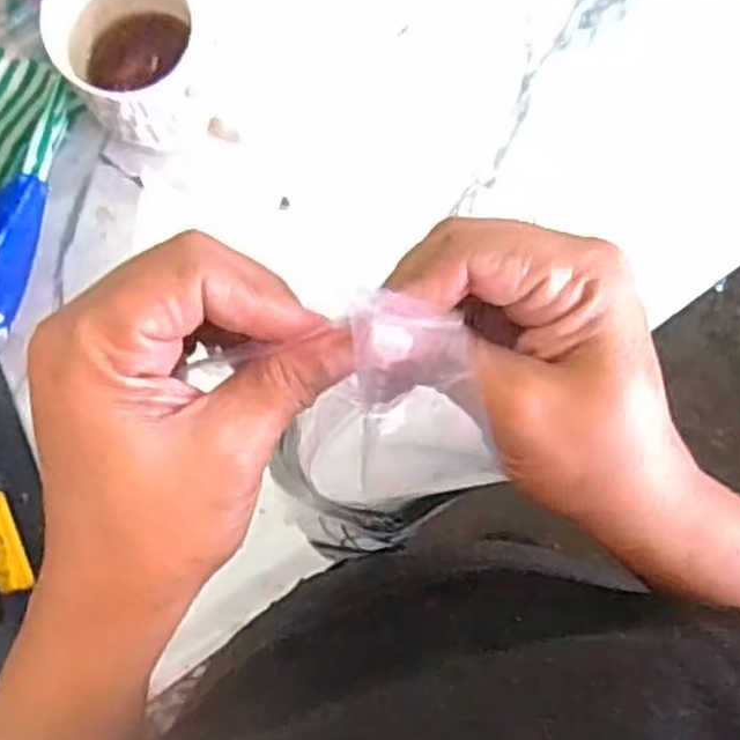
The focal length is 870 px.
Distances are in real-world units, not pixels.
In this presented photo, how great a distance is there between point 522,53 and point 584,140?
75mm

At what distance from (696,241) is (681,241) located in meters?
0.01

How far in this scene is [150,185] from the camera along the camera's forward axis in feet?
2.01

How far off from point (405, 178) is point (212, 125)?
125 mm

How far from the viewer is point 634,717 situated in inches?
7.87

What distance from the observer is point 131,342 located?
0.742ft

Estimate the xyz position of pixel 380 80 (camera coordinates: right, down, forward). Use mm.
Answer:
(12, -186, 619)

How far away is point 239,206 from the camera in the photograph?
1.988ft

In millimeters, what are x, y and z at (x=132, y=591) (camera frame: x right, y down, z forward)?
(-67, 65, 246)

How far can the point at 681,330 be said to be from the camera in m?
1.32

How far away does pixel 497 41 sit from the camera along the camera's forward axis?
0.62m

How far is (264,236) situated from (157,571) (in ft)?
1.30

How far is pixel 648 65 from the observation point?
0.60m

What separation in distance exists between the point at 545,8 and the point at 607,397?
1.489ft

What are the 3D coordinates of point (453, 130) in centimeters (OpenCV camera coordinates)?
(5.9, -15.3, 60.6)

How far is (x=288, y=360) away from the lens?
254 millimetres

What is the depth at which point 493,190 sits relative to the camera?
59.0 centimetres

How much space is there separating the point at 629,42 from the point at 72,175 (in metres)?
0.37
